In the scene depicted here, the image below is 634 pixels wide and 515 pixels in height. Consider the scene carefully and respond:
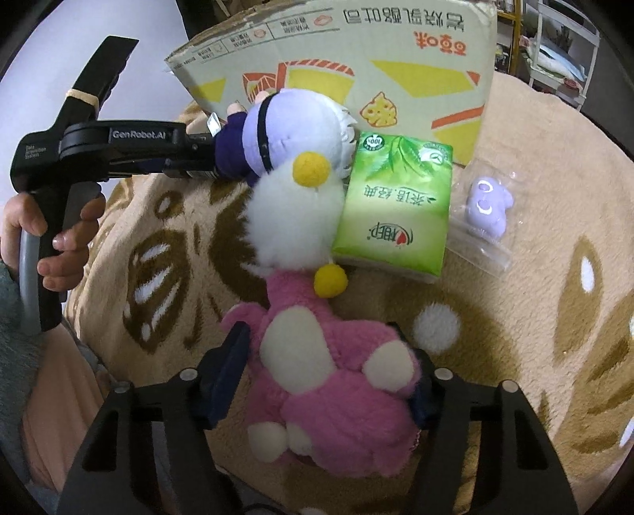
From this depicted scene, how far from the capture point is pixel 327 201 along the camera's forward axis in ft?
0.35

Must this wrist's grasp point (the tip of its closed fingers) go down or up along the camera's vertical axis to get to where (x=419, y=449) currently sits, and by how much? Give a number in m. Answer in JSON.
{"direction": "down", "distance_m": 0.063}

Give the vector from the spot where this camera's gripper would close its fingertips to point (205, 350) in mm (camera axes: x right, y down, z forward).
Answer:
(-80, 25, 24)

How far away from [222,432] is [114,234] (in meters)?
0.28

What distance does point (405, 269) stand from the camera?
0.11 metres

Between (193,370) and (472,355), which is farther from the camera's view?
(472,355)

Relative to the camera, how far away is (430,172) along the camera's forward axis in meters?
0.10

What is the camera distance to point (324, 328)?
95 millimetres

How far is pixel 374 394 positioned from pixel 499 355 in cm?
8.3

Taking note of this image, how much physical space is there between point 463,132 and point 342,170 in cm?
7.8

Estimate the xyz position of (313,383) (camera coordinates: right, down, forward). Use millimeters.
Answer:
(-1, 43, 80)

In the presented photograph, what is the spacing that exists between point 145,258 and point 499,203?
0.29 meters

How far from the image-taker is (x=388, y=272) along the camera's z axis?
126mm

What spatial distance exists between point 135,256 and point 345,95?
9.48 inches

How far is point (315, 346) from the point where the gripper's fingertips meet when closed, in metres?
0.04

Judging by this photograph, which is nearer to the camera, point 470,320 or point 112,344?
point 470,320

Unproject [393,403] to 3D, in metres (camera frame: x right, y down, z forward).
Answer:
(0.026, 0.048, 0.070)

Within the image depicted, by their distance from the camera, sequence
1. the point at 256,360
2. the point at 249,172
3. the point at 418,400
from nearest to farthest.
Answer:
the point at 418,400
the point at 256,360
the point at 249,172

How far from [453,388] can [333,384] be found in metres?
0.04

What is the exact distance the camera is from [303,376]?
82 millimetres

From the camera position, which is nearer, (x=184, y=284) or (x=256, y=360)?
(x=256, y=360)

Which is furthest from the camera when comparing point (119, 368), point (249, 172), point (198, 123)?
point (198, 123)

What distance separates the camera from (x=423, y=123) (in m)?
0.12

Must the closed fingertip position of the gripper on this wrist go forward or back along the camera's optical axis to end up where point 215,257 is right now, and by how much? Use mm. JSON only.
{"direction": "forward", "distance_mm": 43}

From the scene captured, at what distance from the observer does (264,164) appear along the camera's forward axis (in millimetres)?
136

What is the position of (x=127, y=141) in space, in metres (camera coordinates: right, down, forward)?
(-0.107, -0.069, 0.095)

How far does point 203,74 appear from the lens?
5.43 inches
